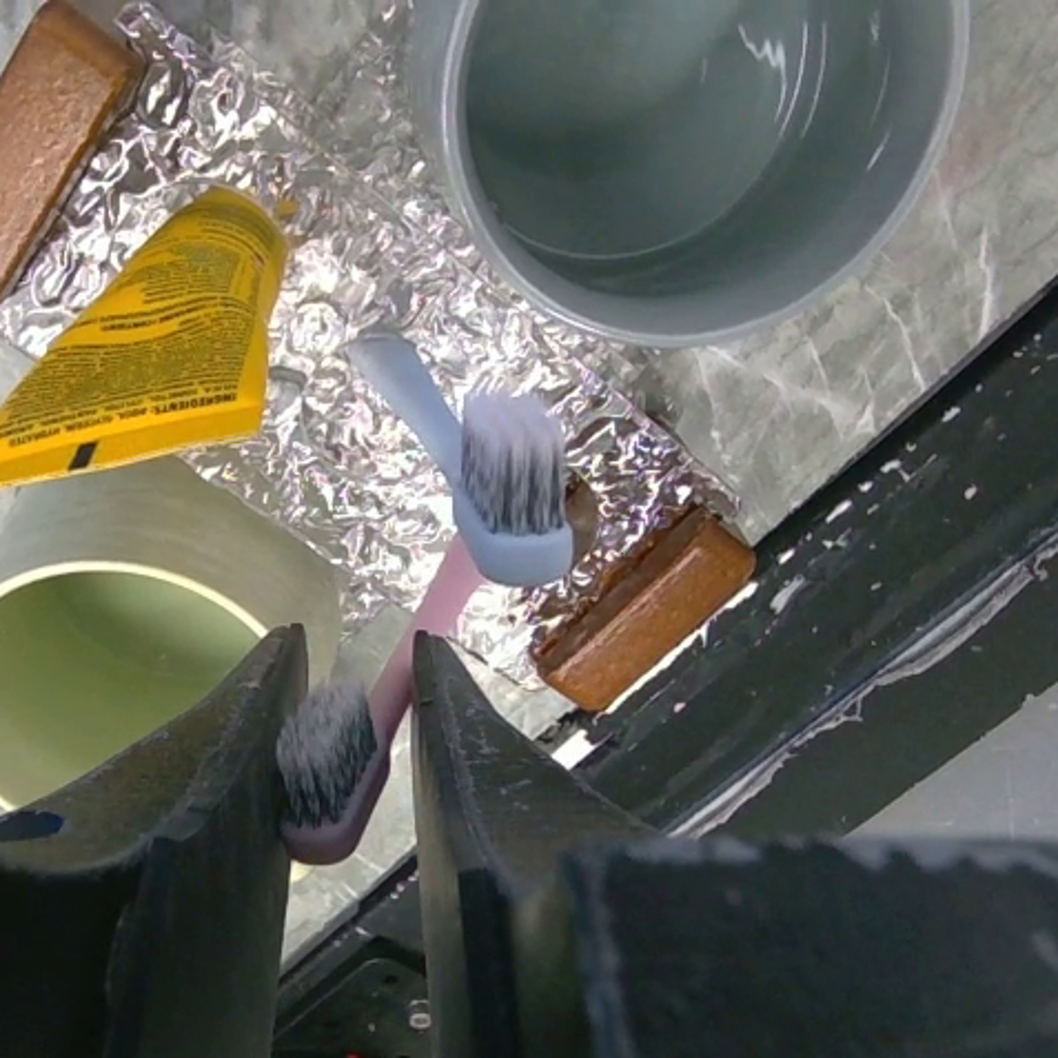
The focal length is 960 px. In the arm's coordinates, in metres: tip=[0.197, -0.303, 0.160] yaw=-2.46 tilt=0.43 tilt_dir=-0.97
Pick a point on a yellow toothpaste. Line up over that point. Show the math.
Yellow toothpaste: at (143, 387)
Going straight down, the gripper lands at: (359, 650)
Offset right in the image ≈ -0.029 m
Offset up in the image ≈ 0.043 m
Image right, in the arm's axes = (cos(yaw), sin(yaw)) = (cos(-2.46), sin(-2.46)) = (-0.777, -0.630)
Image up, in the arm's axes = (-sin(yaw), cos(yaw)) = (0.630, -0.777)
Move = offset right · image right + offset up · image up = -0.029 · (-0.777, -0.630) + 0.043 · (0.630, -0.777) = (0.050, -0.015) m
New position = tip + move = (0.197, -0.303) + (0.050, -0.015) = (0.247, -0.318) m
Length of the move = √(0.050² + (-0.015)²) = 0.052 m
Lined up already (within 0.02 m)? 0.052 ≥ 0.02, so no
